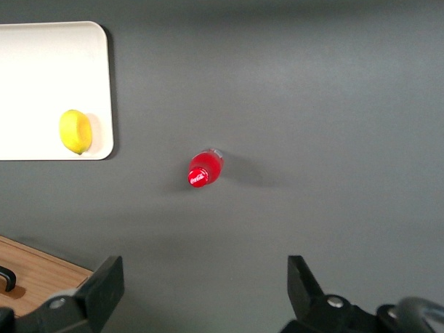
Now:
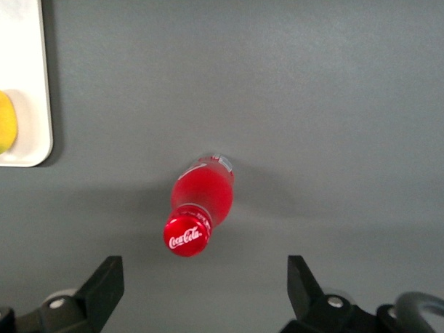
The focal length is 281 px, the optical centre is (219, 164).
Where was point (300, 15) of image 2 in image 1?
[259, 66]
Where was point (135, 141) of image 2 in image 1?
[163, 142]
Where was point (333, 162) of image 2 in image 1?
[283, 151]
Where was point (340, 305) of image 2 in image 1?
on the gripper
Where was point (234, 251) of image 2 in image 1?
[225, 209]
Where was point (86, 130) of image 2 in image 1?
[133, 136]
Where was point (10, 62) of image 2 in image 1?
[89, 97]
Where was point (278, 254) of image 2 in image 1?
[252, 210]
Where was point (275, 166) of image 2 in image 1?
[248, 155]
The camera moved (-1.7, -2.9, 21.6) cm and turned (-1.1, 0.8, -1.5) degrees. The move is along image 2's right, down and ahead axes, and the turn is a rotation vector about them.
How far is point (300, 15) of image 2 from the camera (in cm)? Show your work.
In image 1: (259, 66)
Lens distortion: small
Corrected for the turn = (259, 66) rotated by (1.1, -0.8, 1.5) degrees = (258, 61)
Parallax in y = 61 - 15 = 46 px
Pixels from centre = 61 - 164 = -103 px
Depth = (focal length · move down - pixels from centre · move ahead) / parallax = (281 · (-2.9) - (-103) · 21.6) / 46 = (-814.9 - (-2224.8)) / 46 = 1409.9 / 46 = 30.7 cm
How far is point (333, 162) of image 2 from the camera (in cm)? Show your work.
In image 1: (283, 151)
Lens distortion: small
Corrected for the turn = (283, 151) rotated by (1.1, -0.8, 1.5) degrees = (279, 147)
Parallax in x = 279 - 333 = -54 px
Pixels from centre = 279 - 219 = 60 px
Depth = (focal length · move right - pixels from centre · move ahead) / parallax = (281 · (-1.7) - 60 · 21.6) / (-54) = (-477.7 - 1296) / (-54) = -1773.7 / (-54) = 32.8 cm
